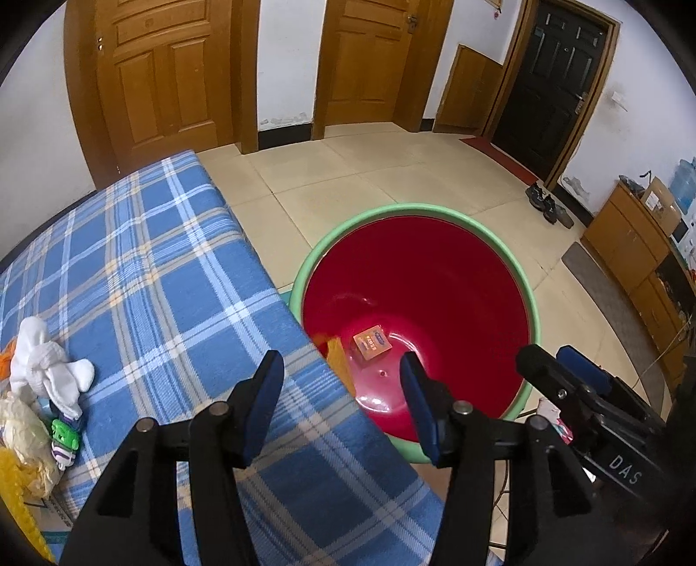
The spot at (x=472, y=173) is at a depth of 160.8 cm.
Of the two, the spot at (x=221, y=445) and the checked cloth near (x=152, y=270), the farther is the checked cloth near (x=152, y=270).
The real-world distance between the spot at (x=483, y=241) and the checked cloth near (x=152, y=270) is approximately 32.1 cm.
The depth of the spot at (x=356, y=189) minus the depth of the spot at (x=490, y=346) comes out to 96.0 cm.
